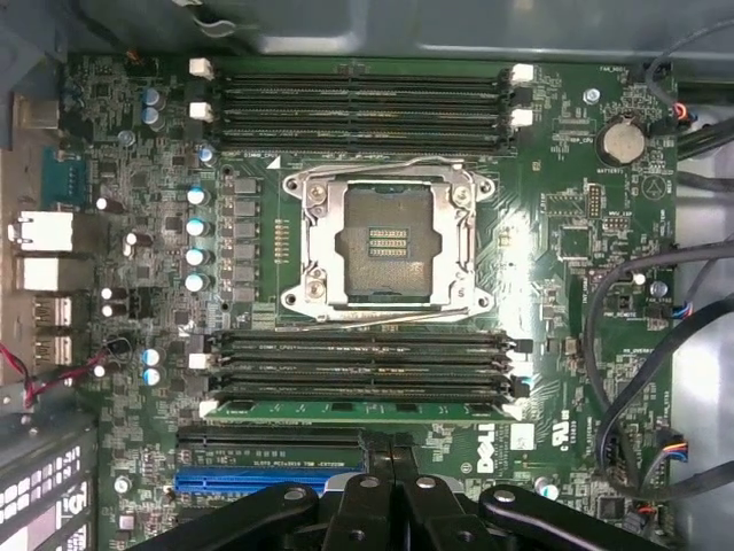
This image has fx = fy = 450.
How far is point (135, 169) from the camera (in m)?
0.22
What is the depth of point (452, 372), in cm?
22.2
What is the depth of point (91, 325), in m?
0.22
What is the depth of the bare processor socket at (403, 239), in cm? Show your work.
Physical span ≈ 8.4 cm
Edges: (302, 239), (474, 239)
Apparent span = 474 - 302 = 172 px
Distance from the camera = focal length · physical span / apparent span = 450 · 8.4 / 172 = 22.0 cm
